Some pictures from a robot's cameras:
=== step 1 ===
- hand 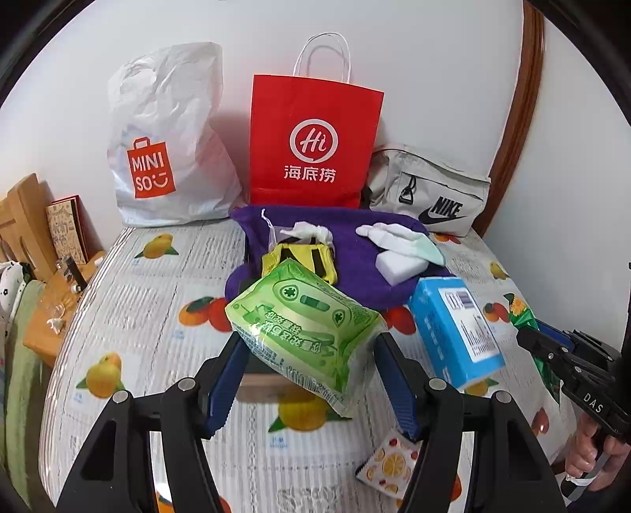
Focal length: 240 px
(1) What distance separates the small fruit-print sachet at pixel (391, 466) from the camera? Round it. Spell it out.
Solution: Eighteen centimetres.
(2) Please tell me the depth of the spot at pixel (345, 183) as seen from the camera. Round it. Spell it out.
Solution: Forty-five centimetres.
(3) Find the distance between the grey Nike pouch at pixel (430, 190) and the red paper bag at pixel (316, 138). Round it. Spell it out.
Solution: Twenty-seven centimetres.
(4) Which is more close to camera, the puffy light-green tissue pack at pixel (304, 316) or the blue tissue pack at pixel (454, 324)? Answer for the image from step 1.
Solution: The puffy light-green tissue pack.
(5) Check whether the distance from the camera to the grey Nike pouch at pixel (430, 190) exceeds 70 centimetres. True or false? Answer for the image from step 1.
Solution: False.
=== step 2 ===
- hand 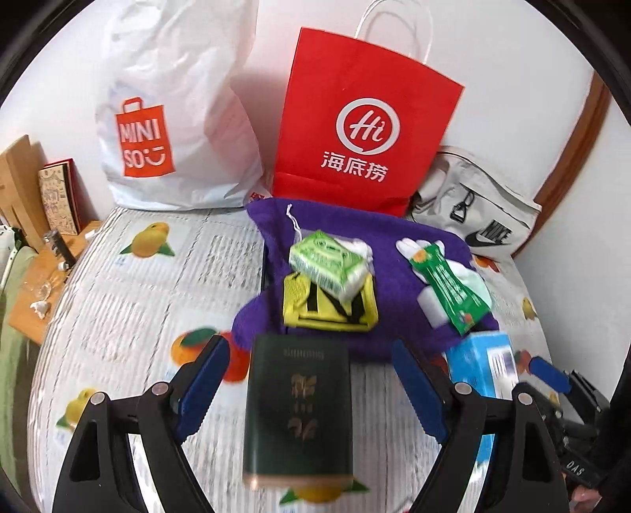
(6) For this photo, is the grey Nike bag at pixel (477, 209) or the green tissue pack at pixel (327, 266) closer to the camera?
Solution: The green tissue pack.
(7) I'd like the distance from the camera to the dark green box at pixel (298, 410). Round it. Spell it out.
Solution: Fifteen centimetres.
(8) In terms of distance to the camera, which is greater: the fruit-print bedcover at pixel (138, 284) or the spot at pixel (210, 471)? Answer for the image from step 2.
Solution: The fruit-print bedcover at pixel (138, 284).
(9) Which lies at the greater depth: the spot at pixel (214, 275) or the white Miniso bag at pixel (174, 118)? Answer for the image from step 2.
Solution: The spot at pixel (214, 275).
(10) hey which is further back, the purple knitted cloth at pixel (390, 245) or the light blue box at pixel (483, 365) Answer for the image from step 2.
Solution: The purple knitted cloth.
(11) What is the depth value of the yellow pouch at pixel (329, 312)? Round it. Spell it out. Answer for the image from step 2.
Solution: Twenty-five centimetres.
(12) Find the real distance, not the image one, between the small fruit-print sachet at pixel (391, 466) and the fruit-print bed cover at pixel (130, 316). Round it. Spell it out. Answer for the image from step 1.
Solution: Thirty-six centimetres.
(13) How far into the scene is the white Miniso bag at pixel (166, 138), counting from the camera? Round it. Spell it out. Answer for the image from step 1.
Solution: Twenty-seven centimetres.
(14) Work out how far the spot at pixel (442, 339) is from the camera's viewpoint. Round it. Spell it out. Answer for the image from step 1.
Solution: Twenty-six centimetres.
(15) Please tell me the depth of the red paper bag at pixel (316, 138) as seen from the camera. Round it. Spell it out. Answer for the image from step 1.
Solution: Thirty-eight centimetres.
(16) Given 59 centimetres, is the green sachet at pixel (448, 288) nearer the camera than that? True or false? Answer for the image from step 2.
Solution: True.
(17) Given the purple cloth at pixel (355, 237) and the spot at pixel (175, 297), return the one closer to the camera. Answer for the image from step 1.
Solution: The spot at pixel (175, 297).
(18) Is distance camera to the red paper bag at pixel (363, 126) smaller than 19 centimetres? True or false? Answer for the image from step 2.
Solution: False.
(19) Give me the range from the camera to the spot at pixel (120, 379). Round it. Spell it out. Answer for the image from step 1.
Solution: Twenty centimetres.
